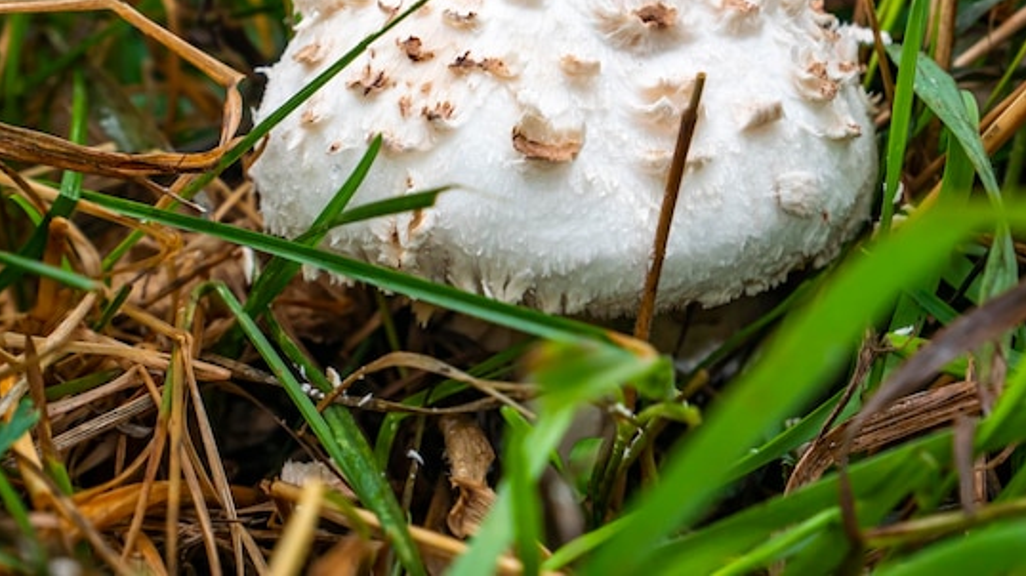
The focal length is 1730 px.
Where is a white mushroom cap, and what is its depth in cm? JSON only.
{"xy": [578, 94], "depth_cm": 25.9}
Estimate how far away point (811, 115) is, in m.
0.268
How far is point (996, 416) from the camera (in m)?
0.213
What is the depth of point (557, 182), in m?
0.252
